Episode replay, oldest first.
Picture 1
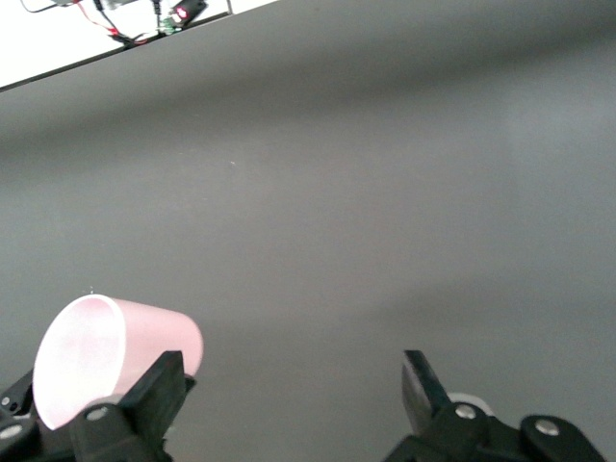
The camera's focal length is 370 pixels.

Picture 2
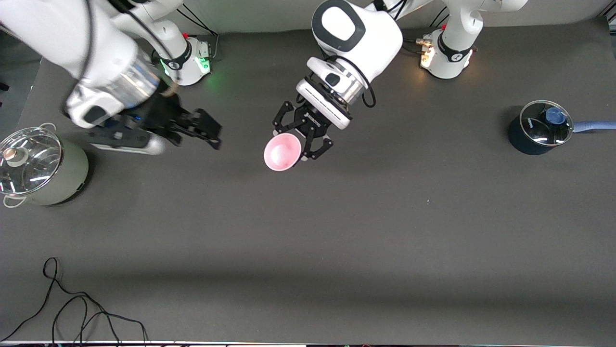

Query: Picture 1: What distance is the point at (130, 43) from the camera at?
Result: The point at (130, 43) sits about 671mm away.
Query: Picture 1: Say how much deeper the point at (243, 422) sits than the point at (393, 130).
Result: Approximately 98mm.
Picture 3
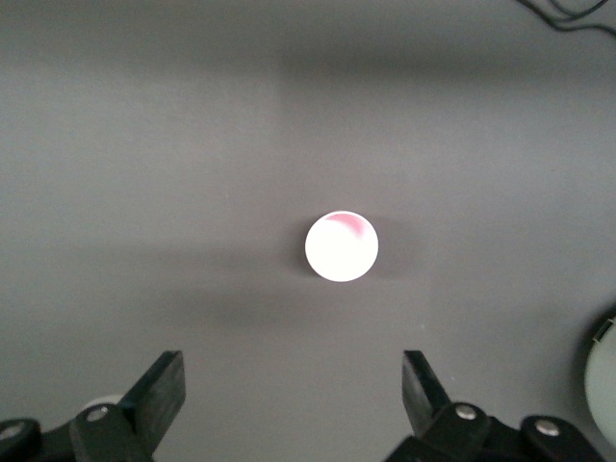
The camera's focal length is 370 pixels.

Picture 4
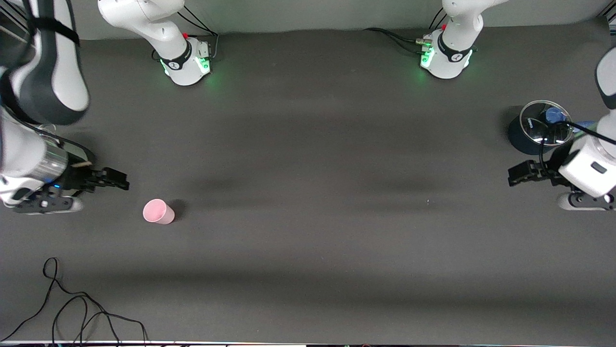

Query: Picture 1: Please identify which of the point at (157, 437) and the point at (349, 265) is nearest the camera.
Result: The point at (157, 437), by the look of it.
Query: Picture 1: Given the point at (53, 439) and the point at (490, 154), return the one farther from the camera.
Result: That would be the point at (490, 154).
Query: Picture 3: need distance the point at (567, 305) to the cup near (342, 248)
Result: Roughly 303mm.
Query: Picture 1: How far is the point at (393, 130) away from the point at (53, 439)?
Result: Roughly 578mm in a straight line.
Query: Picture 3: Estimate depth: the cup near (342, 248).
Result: Looks like 470mm.
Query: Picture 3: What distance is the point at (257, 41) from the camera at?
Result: Around 448mm.
